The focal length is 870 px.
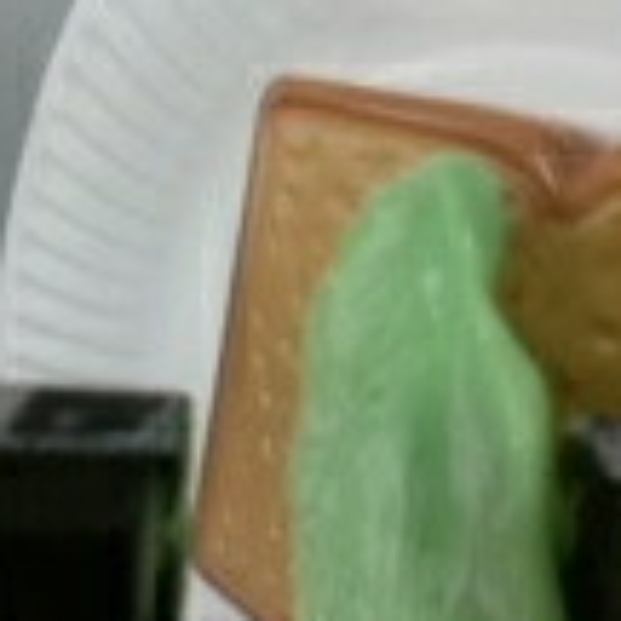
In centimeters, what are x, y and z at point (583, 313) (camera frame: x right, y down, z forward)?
(3.0, 0.0, 9.4)

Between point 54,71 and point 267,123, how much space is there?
60mm

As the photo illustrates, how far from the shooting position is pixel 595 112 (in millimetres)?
112

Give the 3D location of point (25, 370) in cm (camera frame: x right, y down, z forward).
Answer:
(-6.1, 1.3, 18.9)

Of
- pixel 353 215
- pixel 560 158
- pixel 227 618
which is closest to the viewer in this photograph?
pixel 560 158

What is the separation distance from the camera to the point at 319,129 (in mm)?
122

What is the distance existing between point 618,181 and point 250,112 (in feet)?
0.251

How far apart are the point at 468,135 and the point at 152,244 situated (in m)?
0.083

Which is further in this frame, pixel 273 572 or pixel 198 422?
pixel 198 422

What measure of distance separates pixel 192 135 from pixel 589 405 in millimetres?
92

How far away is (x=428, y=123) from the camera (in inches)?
4.33

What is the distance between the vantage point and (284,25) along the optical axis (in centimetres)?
13.9

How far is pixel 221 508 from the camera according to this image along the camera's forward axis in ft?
0.457

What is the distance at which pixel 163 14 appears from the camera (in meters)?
0.151

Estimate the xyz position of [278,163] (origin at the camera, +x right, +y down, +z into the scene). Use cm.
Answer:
(-0.5, -2.1, 12.8)

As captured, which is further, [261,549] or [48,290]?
[48,290]

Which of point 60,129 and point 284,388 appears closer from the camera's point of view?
point 284,388

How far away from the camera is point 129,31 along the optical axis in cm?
15.6

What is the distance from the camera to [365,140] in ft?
0.384

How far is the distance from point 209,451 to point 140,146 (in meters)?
0.060

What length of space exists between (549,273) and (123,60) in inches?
3.74

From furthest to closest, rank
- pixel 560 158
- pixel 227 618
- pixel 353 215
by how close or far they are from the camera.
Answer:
pixel 227 618 > pixel 353 215 > pixel 560 158

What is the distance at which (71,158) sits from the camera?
0.566ft
